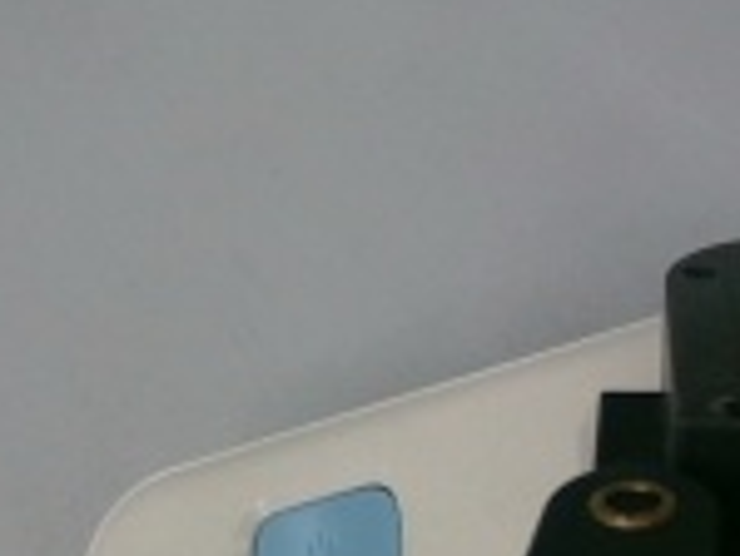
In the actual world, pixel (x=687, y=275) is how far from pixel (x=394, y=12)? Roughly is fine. Approx. 5 inches
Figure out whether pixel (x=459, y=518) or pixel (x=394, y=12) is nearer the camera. Pixel (x=459, y=518)
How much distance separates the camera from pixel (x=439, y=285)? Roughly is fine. Approx. 7 inches
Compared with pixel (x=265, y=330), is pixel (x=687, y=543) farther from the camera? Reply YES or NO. NO
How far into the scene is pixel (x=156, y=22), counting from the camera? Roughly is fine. Approx. 9 inches
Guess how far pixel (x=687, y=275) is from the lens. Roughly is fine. Approx. 4 inches
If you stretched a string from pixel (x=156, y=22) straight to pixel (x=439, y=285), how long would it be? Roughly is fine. Approx. 4 inches
